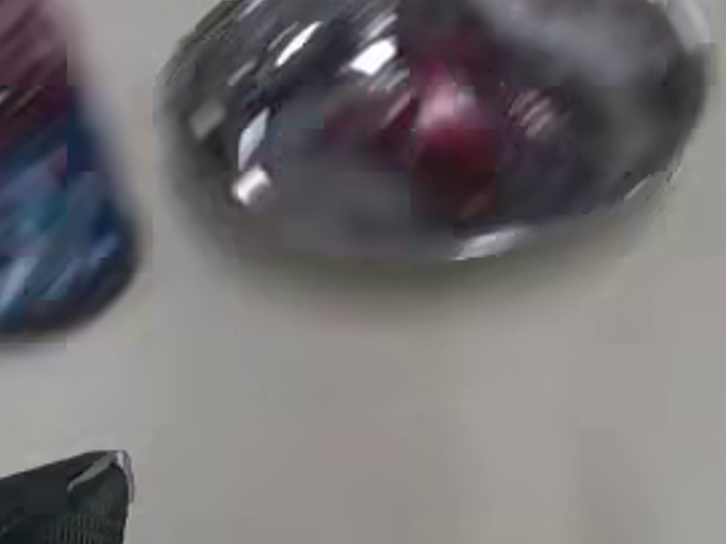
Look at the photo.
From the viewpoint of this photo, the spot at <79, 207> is 9.3 inches away.
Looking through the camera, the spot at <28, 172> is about 8.7 inches away.
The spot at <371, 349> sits 9.5 inches from the camera.
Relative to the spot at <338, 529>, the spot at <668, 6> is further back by 3.0 inches.
